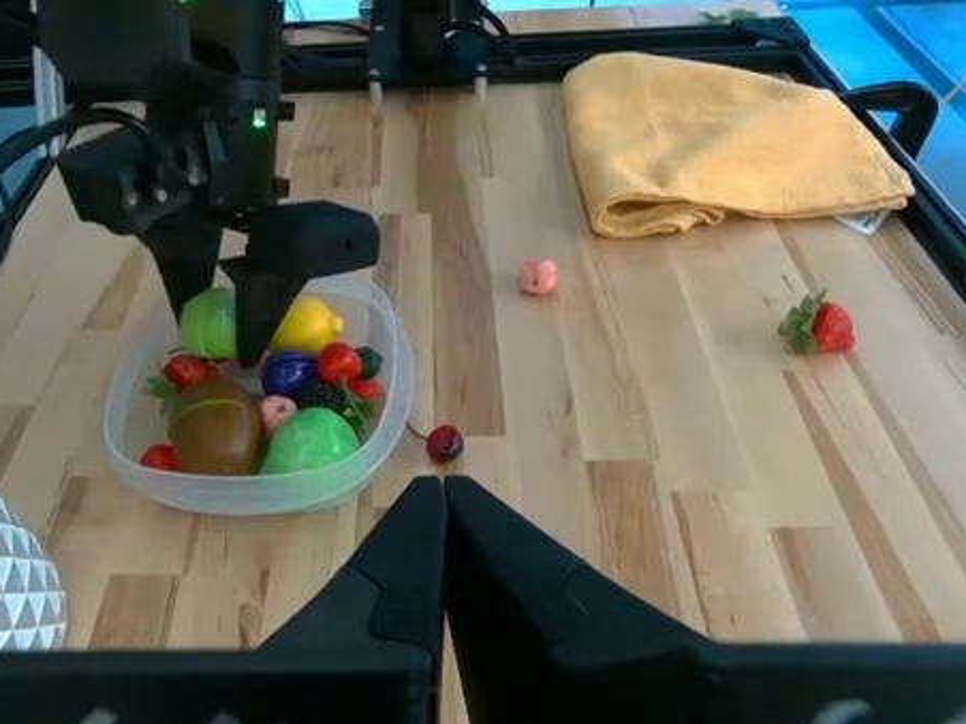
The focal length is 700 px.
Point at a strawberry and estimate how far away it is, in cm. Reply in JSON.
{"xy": [813, 329], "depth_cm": 43.3}
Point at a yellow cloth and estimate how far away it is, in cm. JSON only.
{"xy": [704, 139], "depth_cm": 54.5}
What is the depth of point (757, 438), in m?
0.40
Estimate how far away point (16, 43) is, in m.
0.76
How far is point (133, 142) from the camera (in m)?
0.30
